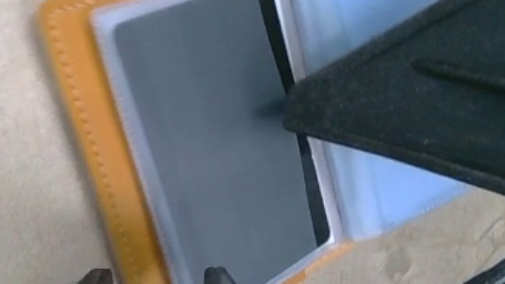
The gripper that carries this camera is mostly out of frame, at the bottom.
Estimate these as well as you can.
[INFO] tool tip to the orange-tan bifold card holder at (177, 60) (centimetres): 5.8
